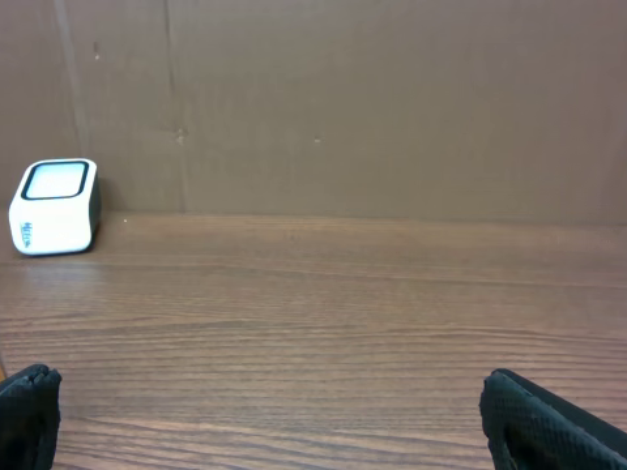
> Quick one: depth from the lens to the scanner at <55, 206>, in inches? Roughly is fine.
19 in
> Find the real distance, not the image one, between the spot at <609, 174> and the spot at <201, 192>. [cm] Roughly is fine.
58 cm
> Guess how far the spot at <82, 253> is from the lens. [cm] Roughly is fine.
50 cm
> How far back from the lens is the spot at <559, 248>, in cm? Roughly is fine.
58 cm
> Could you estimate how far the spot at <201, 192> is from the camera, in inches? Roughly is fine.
25 in
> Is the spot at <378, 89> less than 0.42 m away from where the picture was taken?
no
